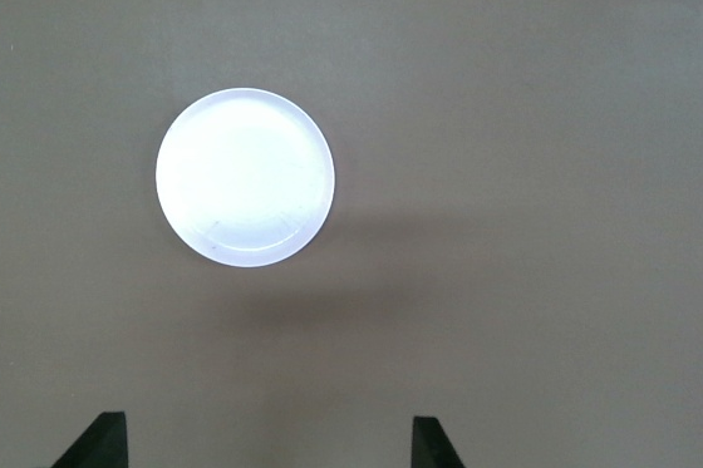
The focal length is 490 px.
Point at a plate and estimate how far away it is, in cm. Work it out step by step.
Location: (245, 176)
Endpoints: (156, 177), (334, 177)
Size in the image = 334 − 156 = 178 px
True size ≈ 18.5 cm
Depth = focal length × true size / size in the image = 490 × 18.5 / 178 = 50.9 cm
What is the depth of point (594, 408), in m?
0.60
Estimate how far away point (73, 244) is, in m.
0.53
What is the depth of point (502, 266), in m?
0.55
